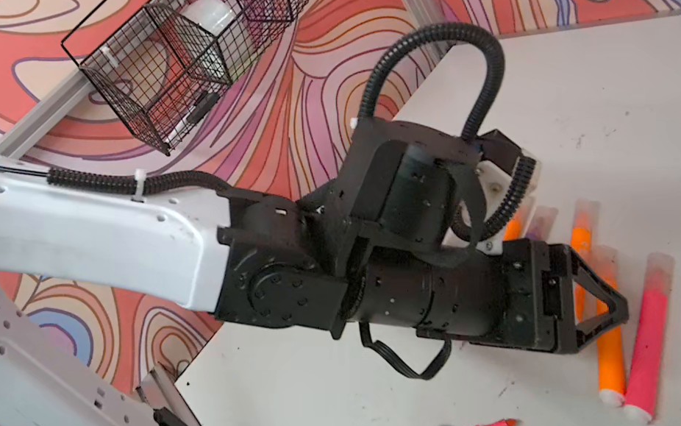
Operator: From this vantage point, how far off is the point at (x=540, y=219)? Report lengths in meters.
Robot: About 0.557 m.
Operator: Okay, the point at (x=580, y=294) versus the point at (x=518, y=43): which one's closer to the camera?
Robot: The point at (x=580, y=294).
Operator: Range to the point at (x=528, y=16)? Report lengths in meters.
Robot: About 0.841 m.
Operator: Which one is closer to the lens, the point at (x=65, y=265) or the point at (x=292, y=43), in this image?
Robot: The point at (x=65, y=265).
Operator: Find the depth of the point at (x=443, y=158). Report lengths in meters.
Robot: About 0.289 m.
